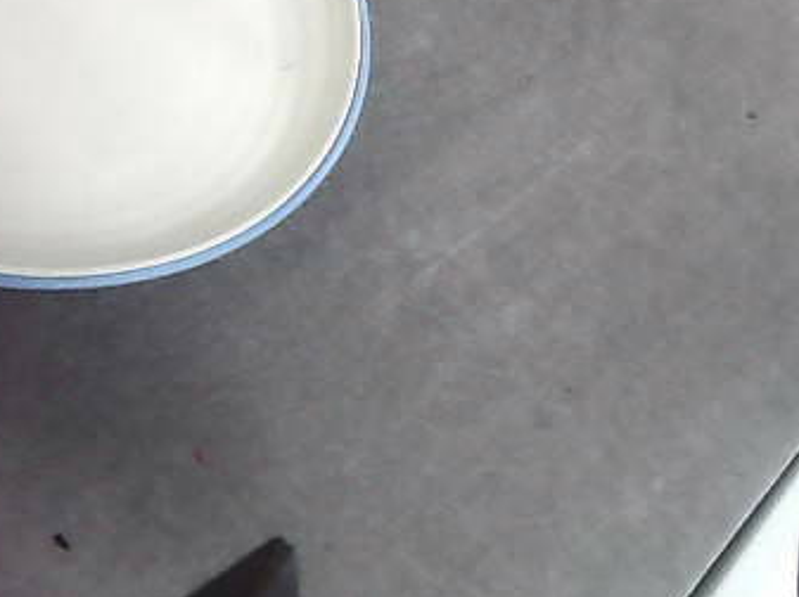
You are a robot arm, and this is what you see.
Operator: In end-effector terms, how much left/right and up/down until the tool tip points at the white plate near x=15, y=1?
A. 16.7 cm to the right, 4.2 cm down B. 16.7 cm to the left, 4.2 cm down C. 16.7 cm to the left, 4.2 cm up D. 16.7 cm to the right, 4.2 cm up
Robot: C
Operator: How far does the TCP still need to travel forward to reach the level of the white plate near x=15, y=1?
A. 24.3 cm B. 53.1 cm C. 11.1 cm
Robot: A
